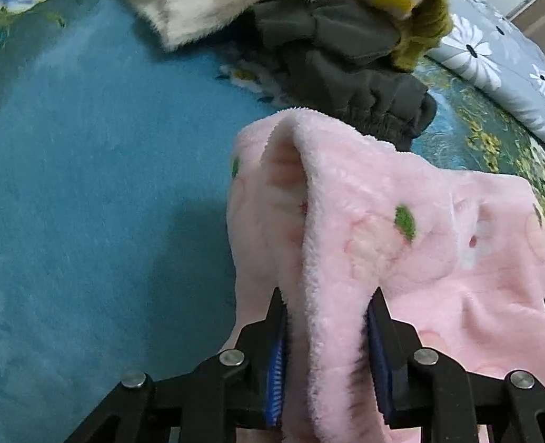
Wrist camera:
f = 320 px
<question>What is the depth value of the spot at 362,37? Reply in plain English.</question>
<answer>0.288 m.</answer>
<question>please estimate depth for the spot at 290,337
Reply in plain English.</question>
<answer>I'd say 0.101 m.</answer>
<question>Roughly how far is the spot at 362,37 from the spot at 296,263 in the actual scene? Reply in plain English.</question>
<answer>Estimated: 0.284 m.</answer>
<question>Which is closer to the camera if you compare the spot at 115,217 and the spot at 227,15? Reply in plain English.</question>
<answer>That's the spot at 115,217.</answer>
<question>Please estimate how far the spot at 175,228 lies from the spot at 115,217. Reply in plain English.</question>
<answer>I'd say 0.050 m.</answer>
<question>how far between the spot at 290,337 and the spot at 364,405
Reply in plain English.</question>
<answer>About 0.034 m.</answer>
